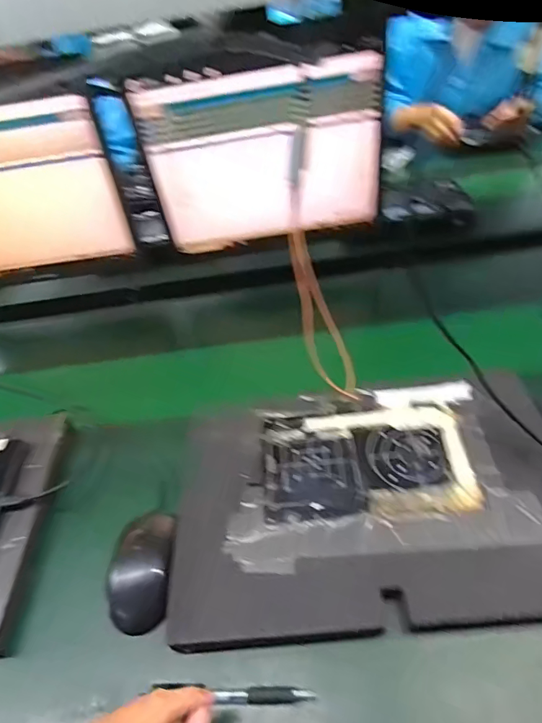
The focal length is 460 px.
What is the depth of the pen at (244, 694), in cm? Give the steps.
Edge pixels: (152, 689), (314, 693)
Physical size across the line of sight ≈ 12.8 cm
Size in the image = √((314 − 152)² + (693 − 689)²) = 162 px
Distance from the camera = focal length × physical size ÷ size in the image = 460 × 12.8 ÷ 162 = 36.3 cm
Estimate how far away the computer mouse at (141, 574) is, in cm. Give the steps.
Edge pixels: (149, 512), (132, 636)
Physical size across the line of sight ≈ 12.0 cm
Size in the image = √((149 − 132)² + (636 − 512)²) = 125 px
Distance from the camera = focal length × physical size ÷ size in the image = 460 × 12.0 ÷ 125 = 44.2 cm
